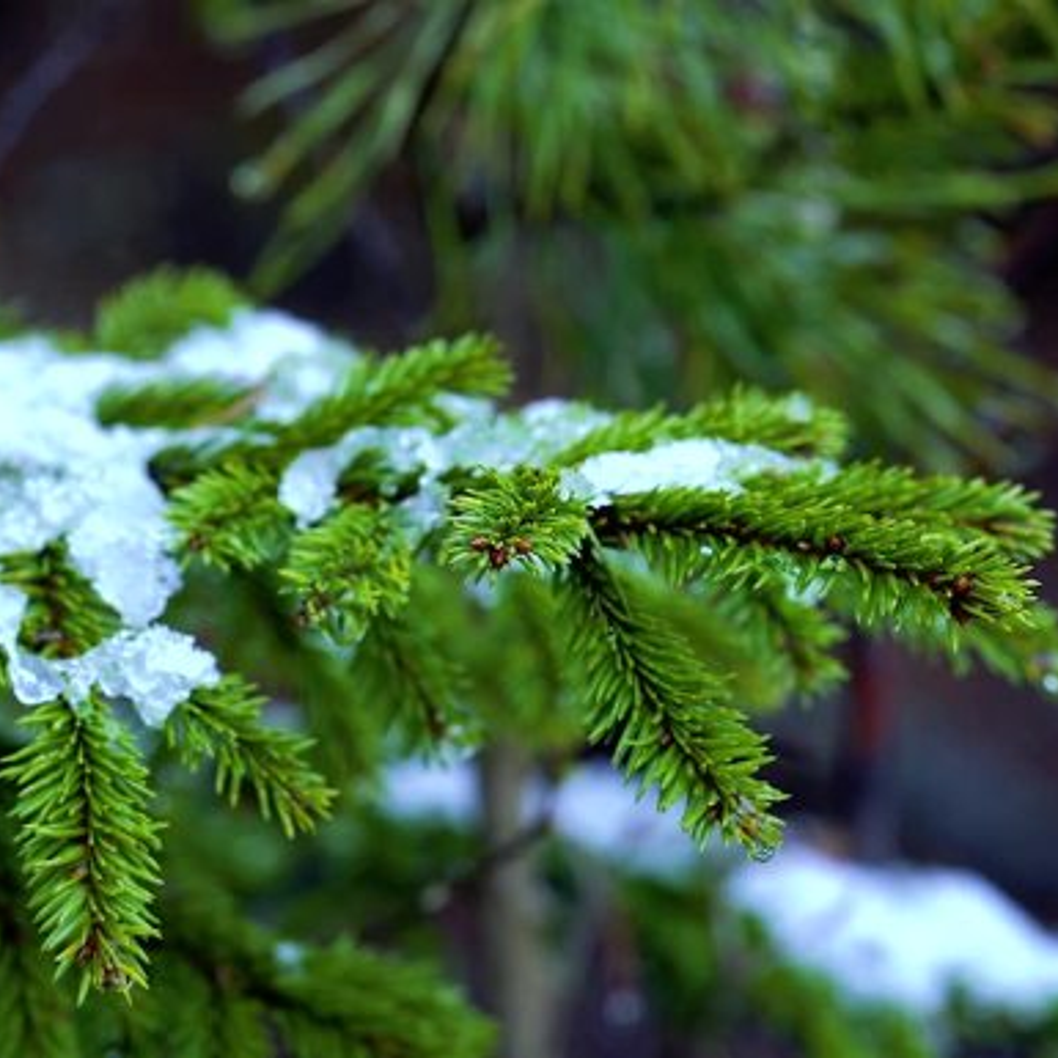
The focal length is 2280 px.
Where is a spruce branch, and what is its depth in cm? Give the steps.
Pixel: (828, 550)
Edge pixels: (592, 512), (1026, 594)
Apparent size = sqrt((1026 - 592)^2 + (594 - 512)^2) = 442 px
Real size ≈ 7.5 cm
Distance = focal length * real size / apparent size = 2280 * 7.5 / 442 = 38.7 cm
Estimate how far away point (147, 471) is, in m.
0.483
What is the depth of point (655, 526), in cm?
40.2
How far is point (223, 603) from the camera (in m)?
0.520
